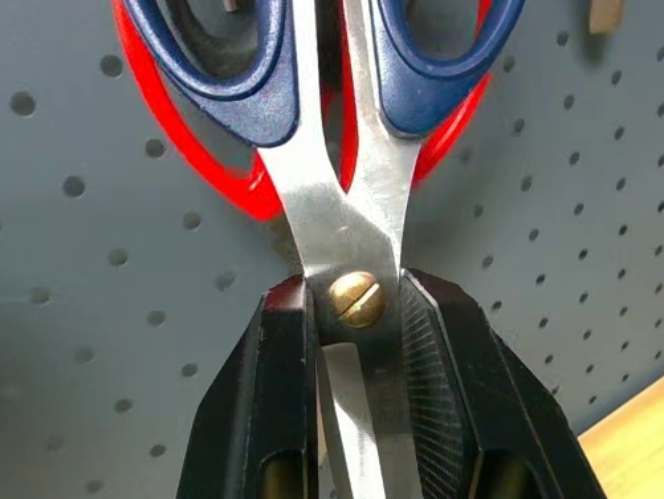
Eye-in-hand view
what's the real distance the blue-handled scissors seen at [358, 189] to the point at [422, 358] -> 30 millimetres
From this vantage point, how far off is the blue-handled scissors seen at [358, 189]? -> 91 millimetres
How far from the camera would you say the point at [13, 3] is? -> 129 millimetres
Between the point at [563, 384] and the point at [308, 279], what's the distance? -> 246 millimetres
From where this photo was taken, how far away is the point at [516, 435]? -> 64 millimetres
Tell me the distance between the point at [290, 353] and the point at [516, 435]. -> 31 millimetres
